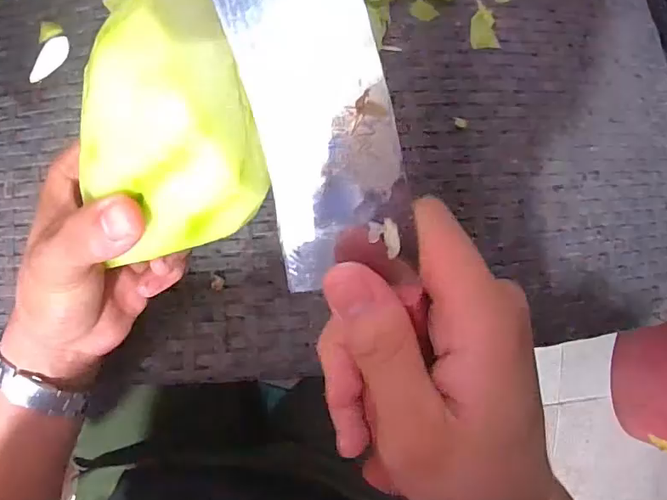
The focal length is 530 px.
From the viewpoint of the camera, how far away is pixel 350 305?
0.563 feet

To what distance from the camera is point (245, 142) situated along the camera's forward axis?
0.554 ft

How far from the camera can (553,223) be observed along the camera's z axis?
1.179 feet

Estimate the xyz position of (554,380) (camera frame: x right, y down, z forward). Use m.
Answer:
(0.524, 0.282, 1.100)

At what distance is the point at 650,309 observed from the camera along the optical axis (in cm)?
37.3

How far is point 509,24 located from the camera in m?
0.367

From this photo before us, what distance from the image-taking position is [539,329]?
35.7 centimetres

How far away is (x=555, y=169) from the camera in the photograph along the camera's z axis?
0.364m

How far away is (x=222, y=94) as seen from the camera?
0.160m

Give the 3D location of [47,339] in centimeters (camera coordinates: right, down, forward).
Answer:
(-13.4, 4.5, 22.2)

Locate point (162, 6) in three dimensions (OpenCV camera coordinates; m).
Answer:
(-0.051, -0.079, 0.151)

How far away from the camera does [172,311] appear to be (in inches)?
12.33

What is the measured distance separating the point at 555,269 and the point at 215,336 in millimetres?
243
